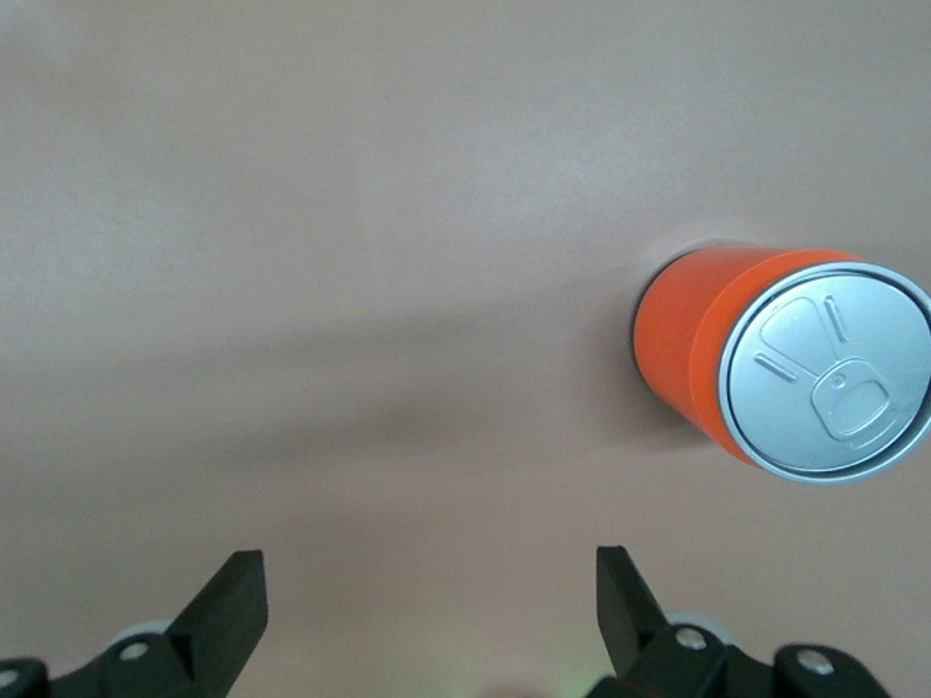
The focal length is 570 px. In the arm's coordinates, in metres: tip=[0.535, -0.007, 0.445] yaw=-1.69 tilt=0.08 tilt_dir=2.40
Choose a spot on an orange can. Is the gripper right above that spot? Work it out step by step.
Orange can: at (793, 352)
Where the gripper would land: (475, 330)
Error right in the picture ~ 0.232 m
Error up in the picture ~ 0.013 m, after correcting for the viewing angle (in raw pixels, the point is below the landing spot)
Picture right, in the arm's axes = (cos(yaw), sin(yaw)) = (cos(-1.69), sin(-1.69)) = (-0.119, -0.993)
Picture up, in the arm's axes = (-sin(yaw), cos(yaw)) = (0.993, -0.119)
Move = error right * picture right + error up * picture up = 0.232 * (-0.119, -0.993) + 0.013 * (0.993, -0.119) = (-0.015, -0.232) m
New position = tip + move = (0.535, -0.007) + (-0.015, -0.232) = (0.520, -0.239) m
Length of the move = sqrt((-0.015)**2 + (-0.232)**2) = 0.232 m
Lined up (within 0.02 m)? 0.232 >= 0.02, so no
